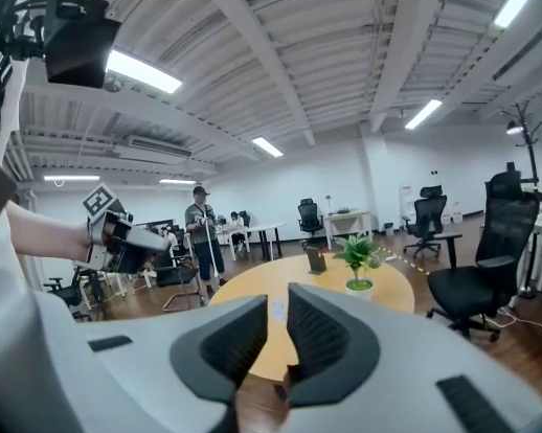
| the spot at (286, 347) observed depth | 1.4 ft |
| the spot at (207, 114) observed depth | 7.9 ft |
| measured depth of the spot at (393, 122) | 10.4 ft |
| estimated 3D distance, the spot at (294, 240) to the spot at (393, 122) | 14.5 ft |
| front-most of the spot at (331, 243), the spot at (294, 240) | the spot at (331, 243) |
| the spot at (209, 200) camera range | 18.5 ft |
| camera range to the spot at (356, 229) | 13.0 ft |
